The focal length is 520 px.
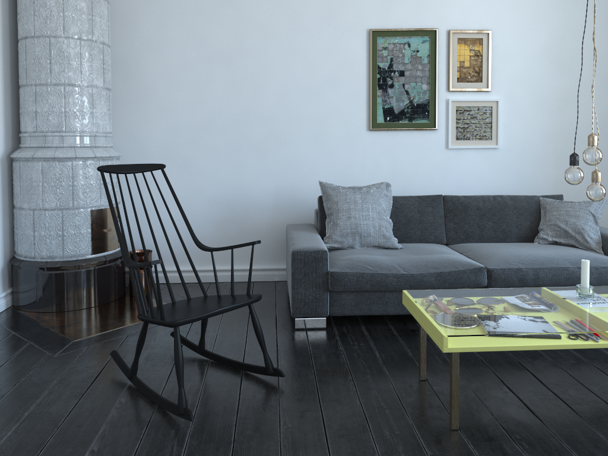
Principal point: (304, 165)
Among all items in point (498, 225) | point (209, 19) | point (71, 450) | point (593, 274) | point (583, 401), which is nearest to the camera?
point (71, 450)

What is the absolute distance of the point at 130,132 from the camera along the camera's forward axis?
162 inches

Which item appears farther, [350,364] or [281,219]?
[281,219]

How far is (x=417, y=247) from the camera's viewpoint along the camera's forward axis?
3.62 metres

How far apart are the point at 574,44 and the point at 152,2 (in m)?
3.44

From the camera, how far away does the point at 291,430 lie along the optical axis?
2017mm

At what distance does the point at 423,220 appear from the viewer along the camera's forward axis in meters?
3.87

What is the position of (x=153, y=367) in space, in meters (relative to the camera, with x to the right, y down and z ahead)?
(-0.75, 1.00, 2.60)

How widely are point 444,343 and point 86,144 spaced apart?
2705 millimetres

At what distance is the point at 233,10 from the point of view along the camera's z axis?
4.14m

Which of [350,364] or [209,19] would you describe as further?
[209,19]

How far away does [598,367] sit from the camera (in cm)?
257

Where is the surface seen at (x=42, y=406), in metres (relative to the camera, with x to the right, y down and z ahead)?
(-1.11, 1.02, 2.21)

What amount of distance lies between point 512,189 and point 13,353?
3714 mm

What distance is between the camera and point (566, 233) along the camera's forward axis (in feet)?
12.1

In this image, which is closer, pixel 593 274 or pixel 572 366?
pixel 572 366

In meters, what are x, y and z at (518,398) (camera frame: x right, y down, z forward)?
(0.94, 1.02, 2.29)

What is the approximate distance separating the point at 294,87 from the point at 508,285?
215 centimetres

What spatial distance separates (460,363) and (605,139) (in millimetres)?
2737

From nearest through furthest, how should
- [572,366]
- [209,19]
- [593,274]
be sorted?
[572,366]
[593,274]
[209,19]

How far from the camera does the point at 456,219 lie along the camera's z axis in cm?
390

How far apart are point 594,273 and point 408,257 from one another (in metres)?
1.10

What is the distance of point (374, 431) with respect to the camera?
201 cm
